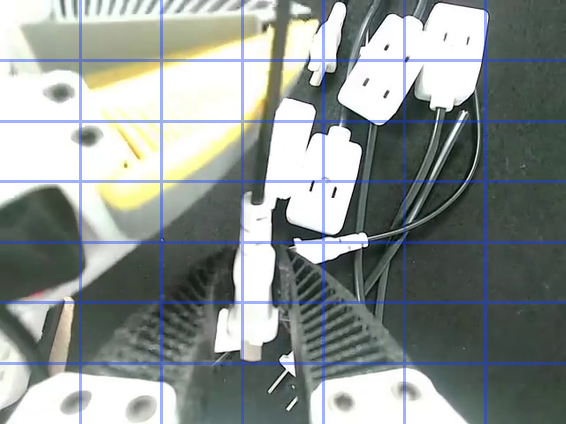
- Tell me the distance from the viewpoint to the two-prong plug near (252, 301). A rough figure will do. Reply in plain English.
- The two-prong plug near (252, 301) sits about 5in away.
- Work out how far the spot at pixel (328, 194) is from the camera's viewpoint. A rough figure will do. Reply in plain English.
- 8in.
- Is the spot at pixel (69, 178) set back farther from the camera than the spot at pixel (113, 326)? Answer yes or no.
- No
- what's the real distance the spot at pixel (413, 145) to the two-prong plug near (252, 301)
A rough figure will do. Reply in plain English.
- It's about 6in.
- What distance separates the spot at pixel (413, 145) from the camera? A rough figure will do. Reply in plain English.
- Looks like 9in.
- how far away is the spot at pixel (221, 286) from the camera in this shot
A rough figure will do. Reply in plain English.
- 4in, roughly.
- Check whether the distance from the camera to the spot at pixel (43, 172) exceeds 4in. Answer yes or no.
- No
